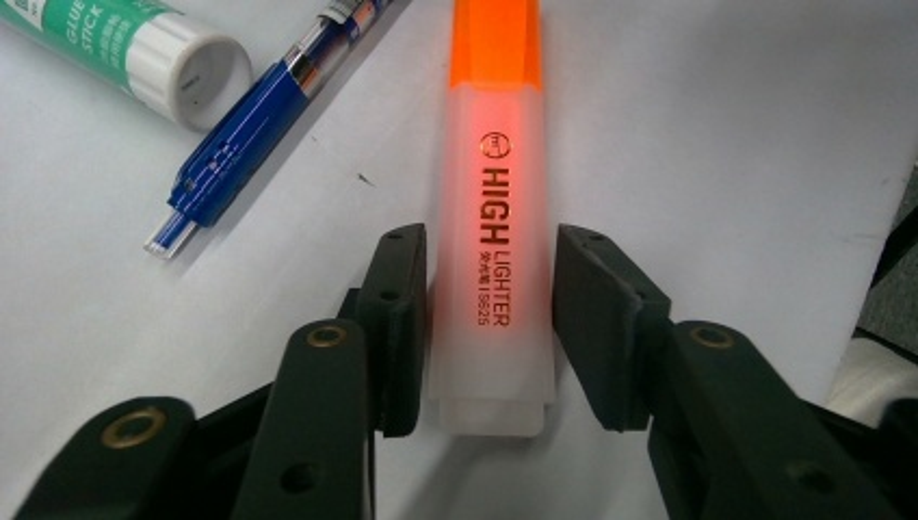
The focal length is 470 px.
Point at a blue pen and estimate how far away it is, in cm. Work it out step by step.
Pixel: (230, 154)
Opposite edges: (238, 103), (281, 136)
Size in pixels = √((281 - 238)² + (136 - 103)²) = 54 px
True size ≈ 1.3 cm
Depth = focal length · true size / size in pixels = 470 · 1.3 / 54 = 11.3 cm
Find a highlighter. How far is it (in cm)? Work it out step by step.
Pixel: (492, 352)
Opposite edges: (440, 217), (544, 217)
Size in pixels = 544 - 440 = 104 px
True size ≈ 2.1 cm
Depth = focal length · true size / size in pixels = 470 · 2.1 / 104 = 9.5 cm
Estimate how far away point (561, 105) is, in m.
0.131
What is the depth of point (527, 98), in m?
0.104
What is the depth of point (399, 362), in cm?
7.4
